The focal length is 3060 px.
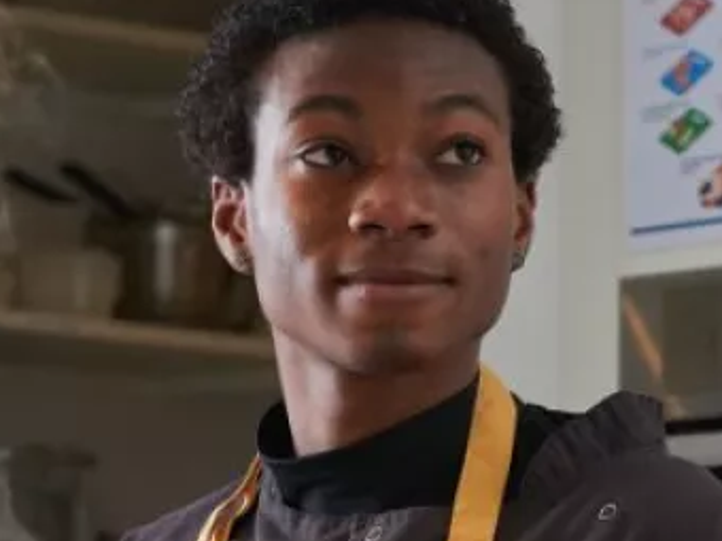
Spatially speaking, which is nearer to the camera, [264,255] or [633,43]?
[264,255]

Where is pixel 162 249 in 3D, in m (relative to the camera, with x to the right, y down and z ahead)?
(-0.24, -0.03, 3.68)

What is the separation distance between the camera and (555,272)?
283 centimetres

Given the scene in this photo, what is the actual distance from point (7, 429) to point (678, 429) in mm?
1207

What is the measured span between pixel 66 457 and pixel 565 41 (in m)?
1.05

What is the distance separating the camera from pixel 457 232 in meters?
1.55

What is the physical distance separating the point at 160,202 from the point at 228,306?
0.18 metres

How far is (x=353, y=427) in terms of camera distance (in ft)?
5.25

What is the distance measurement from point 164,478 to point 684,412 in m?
1.26

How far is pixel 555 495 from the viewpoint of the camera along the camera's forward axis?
1581mm

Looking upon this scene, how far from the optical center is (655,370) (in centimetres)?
275

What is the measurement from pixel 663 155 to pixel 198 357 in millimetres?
1109

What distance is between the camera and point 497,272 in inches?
62.1

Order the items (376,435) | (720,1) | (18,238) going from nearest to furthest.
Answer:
(376,435) < (720,1) < (18,238)

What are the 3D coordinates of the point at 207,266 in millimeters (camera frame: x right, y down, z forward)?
(-187, -5, 3712)

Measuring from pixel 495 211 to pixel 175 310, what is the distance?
84.3 inches

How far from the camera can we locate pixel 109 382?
3804 millimetres

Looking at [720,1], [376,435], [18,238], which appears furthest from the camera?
[18,238]

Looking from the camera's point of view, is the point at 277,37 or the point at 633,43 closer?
the point at 277,37

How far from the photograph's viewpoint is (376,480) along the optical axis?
1609 millimetres

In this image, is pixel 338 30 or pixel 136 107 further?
pixel 136 107

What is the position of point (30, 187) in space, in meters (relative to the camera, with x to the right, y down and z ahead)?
(-0.39, -0.10, 3.61)

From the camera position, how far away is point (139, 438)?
12.6 ft
